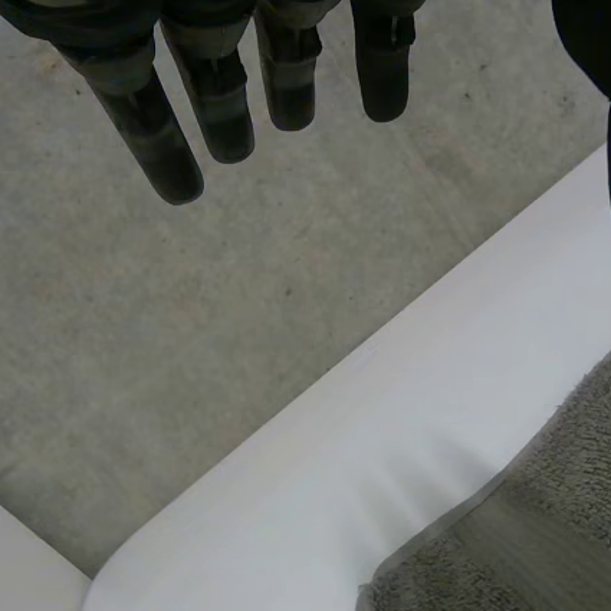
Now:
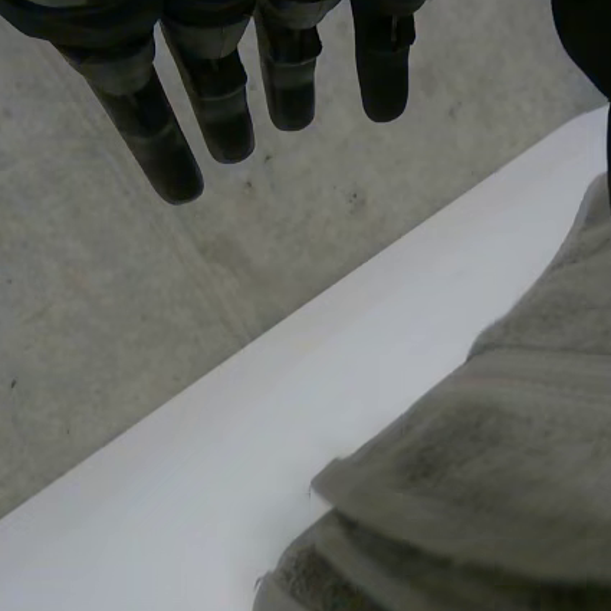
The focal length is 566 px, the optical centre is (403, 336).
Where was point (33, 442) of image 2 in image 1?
[305, 342]
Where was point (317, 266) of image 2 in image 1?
[530, 173]
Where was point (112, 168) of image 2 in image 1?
[352, 93]
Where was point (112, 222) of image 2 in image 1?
[355, 143]
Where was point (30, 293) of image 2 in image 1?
[296, 213]
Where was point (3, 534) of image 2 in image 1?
[295, 415]
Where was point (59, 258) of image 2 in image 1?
[315, 179]
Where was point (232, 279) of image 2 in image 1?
[455, 190]
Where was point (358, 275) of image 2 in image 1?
[573, 178]
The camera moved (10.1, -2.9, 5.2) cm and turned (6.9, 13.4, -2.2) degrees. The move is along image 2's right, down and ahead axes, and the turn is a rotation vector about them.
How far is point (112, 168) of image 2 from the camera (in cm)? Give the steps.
In image 1: (352, 93)
Lens distortion: small
Without the rotation = (352, 93) rotated by (-6.9, -13.4, 2.2) degrees = (227, 157)
Parallax in x = 227 − 112 = 115 px
Pixels from centre = 227 − 403 = -176 px
Depth = (focal length × move right − pixels from centre × move ahead) ÷ parallax = (566 × 10.1 − (-176) × 5.2) ÷ 115 = (5716.6 − (-915.2)) ÷ 115 = 6631.8 ÷ 115 = 57.7 cm
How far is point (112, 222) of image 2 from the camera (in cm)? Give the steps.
In image 1: (355, 143)
Lens distortion: small
Without the rotation = (355, 143) rotated by (-6.9, -13.4, 2.2) degrees = (227, 205)
Parallax in x = 227 − 112 = 115 px
Pixels from centre = 227 − 403 = -176 px
Depth = (focal length × move right − pixels from centre × move ahead) ÷ parallax = (566 × 10.1 − (-176) × 5.2) ÷ 115 = (5716.6 − (-915.2)) ÷ 115 = 6631.8 ÷ 115 = 57.7 cm
